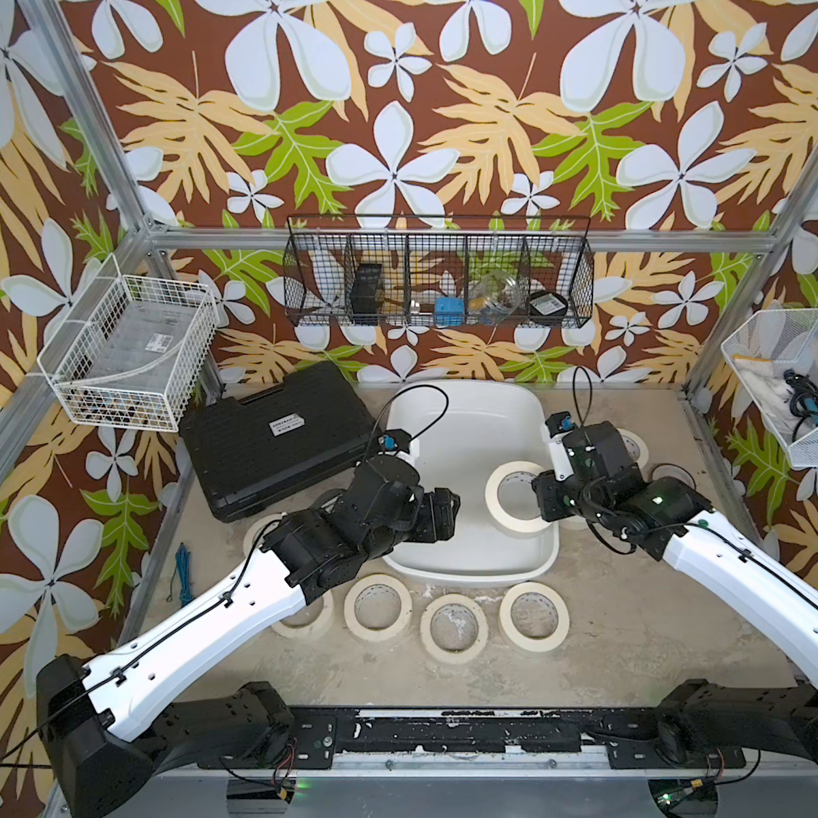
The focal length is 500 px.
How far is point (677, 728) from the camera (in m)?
0.66
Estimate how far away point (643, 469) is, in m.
1.06
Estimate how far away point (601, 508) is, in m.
0.60
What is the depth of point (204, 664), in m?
0.44
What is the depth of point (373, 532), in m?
0.53
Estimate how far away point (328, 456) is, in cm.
101.8
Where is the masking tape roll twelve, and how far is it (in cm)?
(534, 617), 88.0 cm
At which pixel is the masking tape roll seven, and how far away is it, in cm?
(395, 629), 83.1 cm
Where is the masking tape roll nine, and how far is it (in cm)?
(455, 658), 80.4 cm
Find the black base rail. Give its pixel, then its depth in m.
(664, 735), 0.667 m
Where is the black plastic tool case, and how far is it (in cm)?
(267, 445), 103.1 cm
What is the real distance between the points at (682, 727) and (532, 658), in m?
0.24
